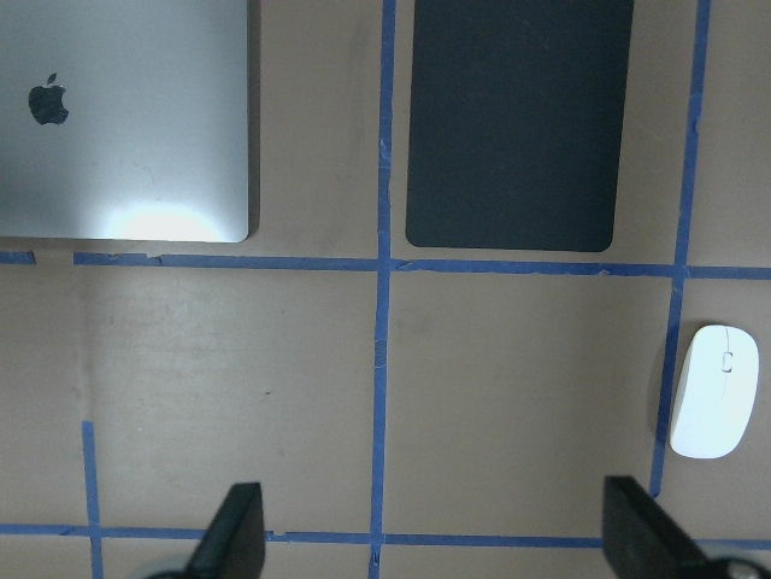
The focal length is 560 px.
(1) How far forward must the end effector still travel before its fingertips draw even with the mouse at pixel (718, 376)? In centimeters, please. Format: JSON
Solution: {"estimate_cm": 28.5}
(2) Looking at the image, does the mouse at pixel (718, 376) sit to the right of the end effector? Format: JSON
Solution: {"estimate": true}
